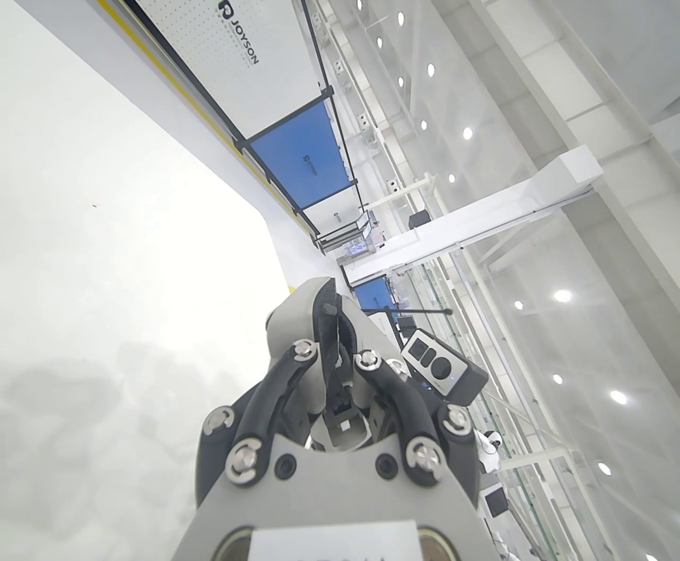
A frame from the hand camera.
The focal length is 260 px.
Question: I want to know how far the spot at pixel column 589, row 131 is from the camera. [meters]
Answer: 2.40

Question: Distance of the spot at pixel column 455, row 40 relative to the spot at pixel column 532, row 196 in meters?
Answer: 2.67

Question: what is the distance from camera to the spot at pixel column 532, row 196 minus the distance to the spot at pixel column 175, row 110
[meters]
Answer: 1.58

Question: What's the depth to the spot at pixel column 543, row 550 in meters?
Answer: 4.07

